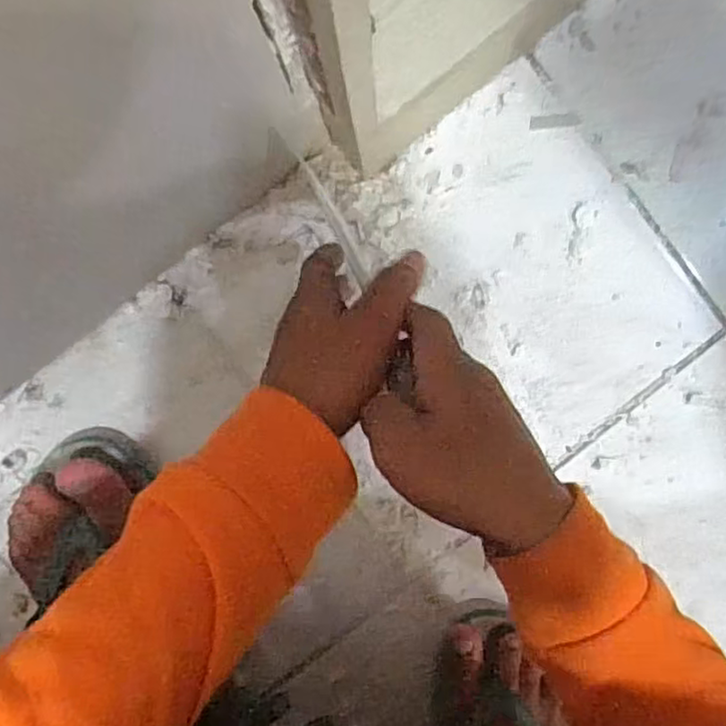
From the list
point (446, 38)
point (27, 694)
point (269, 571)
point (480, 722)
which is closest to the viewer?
point (27, 694)

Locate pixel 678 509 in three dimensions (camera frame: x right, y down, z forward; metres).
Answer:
(0.241, 0.112, 0.492)

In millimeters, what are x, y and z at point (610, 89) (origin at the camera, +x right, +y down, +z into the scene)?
(177, -193, 477)

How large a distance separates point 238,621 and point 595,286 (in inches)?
13.48

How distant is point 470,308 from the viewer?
490mm

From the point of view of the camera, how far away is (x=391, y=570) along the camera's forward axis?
50.1 centimetres

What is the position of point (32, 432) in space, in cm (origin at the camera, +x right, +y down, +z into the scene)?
(-23.6, 5.1, 51.1)

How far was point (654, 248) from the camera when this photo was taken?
1.584 ft

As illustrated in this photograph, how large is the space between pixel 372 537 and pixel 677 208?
0.331 m

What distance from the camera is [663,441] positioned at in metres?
0.485

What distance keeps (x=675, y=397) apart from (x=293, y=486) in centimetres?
32.5

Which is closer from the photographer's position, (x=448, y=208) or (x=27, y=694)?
(x=27, y=694)

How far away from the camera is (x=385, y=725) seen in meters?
0.480

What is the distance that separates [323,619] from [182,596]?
27.0 cm

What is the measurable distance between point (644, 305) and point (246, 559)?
34.9 cm

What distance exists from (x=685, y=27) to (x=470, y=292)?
23.9cm

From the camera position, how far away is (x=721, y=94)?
47.2cm

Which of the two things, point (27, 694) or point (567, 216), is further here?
point (567, 216)

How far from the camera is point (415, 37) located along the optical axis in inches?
15.45

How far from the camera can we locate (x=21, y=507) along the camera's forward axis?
18.14 inches

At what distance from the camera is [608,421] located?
488mm

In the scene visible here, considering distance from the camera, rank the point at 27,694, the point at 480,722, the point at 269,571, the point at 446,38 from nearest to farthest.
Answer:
the point at 27,694
the point at 269,571
the point at 446,38
the point at 480,722

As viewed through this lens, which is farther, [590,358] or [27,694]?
[590,358]
